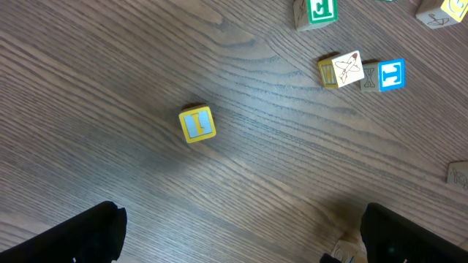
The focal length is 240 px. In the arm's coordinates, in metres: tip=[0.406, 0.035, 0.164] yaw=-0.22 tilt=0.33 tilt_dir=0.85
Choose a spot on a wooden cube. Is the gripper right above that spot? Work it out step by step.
Wooden cube: pixel (340, 68)
Going straight down, the gripper lands at: (209, 137)
Gap right in the image ≈ 0.130 m
Gap up in the image ≈ 0.074 m
Image right, in the arm's axes = (cos(yaw), sin(yaw)) = (cos(-0.22), sin(-0.22)) = (0.976, -0.218)
Image up, in the arm's axes = (-sin(yaw), cos(yaw)) = (0.218, 0.976)
Move = gap right * image right + gap up * image up = 0.130 * (0.976, -0.218) + 0.074 * (0.218, 0.976) = (0.143, 0.044) m
New position = tip + move = (0.406, 0.035) + (0.143, 0.044) = (0.549, 0.079) m
Distance to move = sqrt(0.143^2 + 0.044^2) = 0.150 m
Lined up (within 0.02 m)? 0.150 >= 0.02, so no
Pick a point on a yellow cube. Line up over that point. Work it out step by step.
Yellow cube: pixel (195, 117)
Going straight down, the gripper lands at: (209, 137)
Gap right in the image ≈ -0.014 m
Gap up in the image ≈ 0.026 m
Image right, in the arm's axes = (cos(yaw), sin(yaw)) = (cos(-0.22), sin(-0.22)) = (0.976, -0.218)
Image up, in the arm's axes = (-sin(yaw), cos(yaw)) = (0.218, 0.976)
Move = gap right * image right + gap up * image up = -0.014 * (0.976, -0.218) + 0.026 * (0.218, 0.976) = (-0.008, 0.028) m
New position = tip + move = (0.406, 0.035) + (-0.008, 0.028) = (0.398, 0.063) m
Distance to move = sqrt((-0.008)^2 + 0.028^2) = 0.029 m
Lined up to begin with (within 0.02 m)? 0.029 >= 0.02, so no
